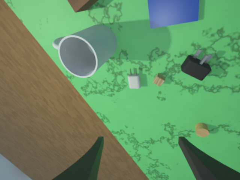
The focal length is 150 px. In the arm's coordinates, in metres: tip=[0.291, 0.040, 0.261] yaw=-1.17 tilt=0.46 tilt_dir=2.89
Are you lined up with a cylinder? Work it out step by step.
Cylinder: pixel (201, 129)
Where the gripper would land: (160, 60)
Error right in the picture ≈ 0.118 m
Error up in the picture ≈ -0.157 m
Picture right, in the arm's axes = (cos(yaw), sin(yaw)) = (cos(-1.17), sin(-1.17)) = (0.390, -0.921)
Picture up, in the arm's axes = (-sin(yaw), cos(yaw)) = (0.921, 0.390)
Move = error right × picture right + error up × picture up = 0.118 × (0.390, -0.921) + (-0.157) × (0.921, 0.390) = (-0.099, -0.170) m
New position = tip + move = (0.291, 0.040) + (-0.099, -0.170) = (0.192, -0.130) m
Distance to move = √((-0.099)² + (-0.170)²) = 0.197 m
Lined up (within 0.02 m)? 0.197 ≥ 0.02, so no
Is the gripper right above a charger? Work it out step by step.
Charger: pixel (134, 80)
Where the gripper would land: (160, 60)
Error right in the picture ≈ -0.052 m
Error up in the picture ≈ -0.049 m
Picture right, in the arm's axes = (cos(yaw), sin(yaw)) = (cos(-1.17), sin(-1.17)) = (0.390, -0.921)
Picture up, in the arm's axes = (-sin(yaw), cos(yaw)) = (0.921, 0.390)
Move = error right × picture right + error up × picture up = -0.052 × (0.390, -0.921) + (-0.049) × (0.921, 0.390) = (-0.065, 0.029) m
New position = tip + move = (0.291, 0.040) + (-0.065, 0.029) = (0.226, 0.069) m
Distance to move = √((-0.065)² + 0.029²) = 0.071 m
Lined up (within 0.02 m)? 0.071 ≥ 0.02, so no
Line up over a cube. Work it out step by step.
Cube: pixel (159, 79)
Where the gripper would land: (160, 60)
Error right in the picture ≈ 0.003 m
Error up in the picture ≈ -0.038 m
Picture right, in the arm's axes = (cos(yaw), sin(yaw)) = (cos(-1.17), sin(-1.17)) = (0.390, -0.921)
Picture up, in the arm's axes = (-sin(yaw), cos(yaw)) = (0.921, 0.390)
Move = error right × picture right + error up × picture up = 0.003 × (0.390, -0.921) + (-0.038) × (0.921, 0.390) = (-0.034, -0.018) m
New position = tip + move = (0.291, 0.040) + (-0.034, -0.018) = (0.257, 0.022) m
Distance to move = √((-0.034)² + (-0.018)²) = 0.038 m
Lined up already (within 0.02 m)? 0.038 ≥ 0.02, so no
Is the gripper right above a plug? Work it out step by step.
Plug: pixel (197, 66)
Where the gripper would land: (160, 60)
Error right in the picture ≈ 0.067 m
Error up in the picture ≈ 0.007 m (measured parallel to the ground, though from here the point appears below the landing spot)
Picture right, in the arm's axes = (cos(yaw), sin(yaw)) = (cos(-1.17), sin(-1.17)) = (0.390, -0.921)
Picture up, in the arm's axes = (-sin(yaw), cos(yaw)) = (0.921, 0.390)
Move = error right × picture right + error up × picture up = 0.067 × (0.390, -0.921) + 0.007 × (0.921, 0.390) = (0.033, -0.059) m
New position = tip + move = (0.291, 0.040) + (0.033, -0.059) = (0.324, -0.019) m
Distance to move = √(0.033² + (-0.059)²) = 0.068 m
Lined up (within 0.02 m)? 0.068 ≥ 0.02, so no
